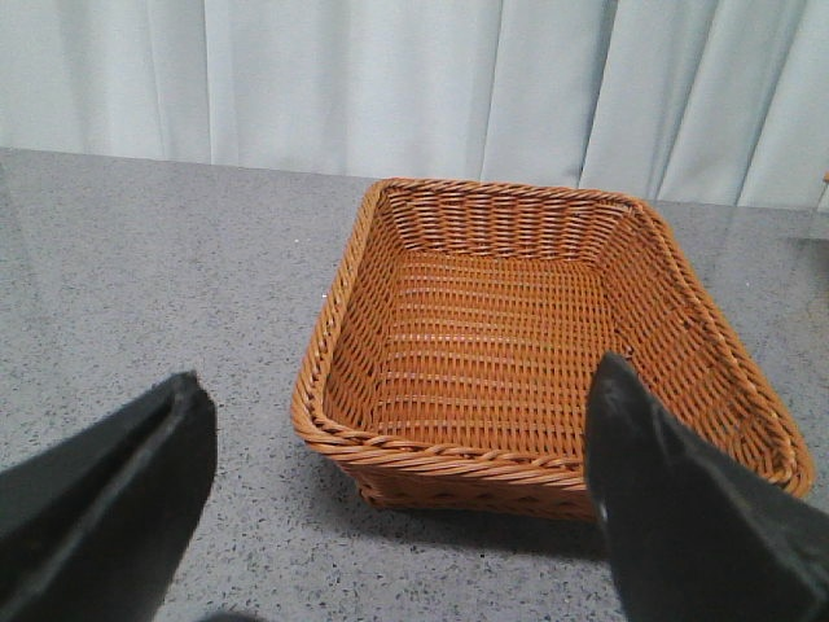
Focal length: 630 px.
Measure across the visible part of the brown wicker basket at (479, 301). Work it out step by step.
Real span ≈ 24.5 cm
Edge pixels: (312, 336), (756, 365)
Span in pixels = sqrt((756 - 312)^2 + (365 - 336)^2) = 445 px
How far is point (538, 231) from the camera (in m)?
0.56
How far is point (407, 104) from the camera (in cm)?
71.7
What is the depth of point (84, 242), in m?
0.57
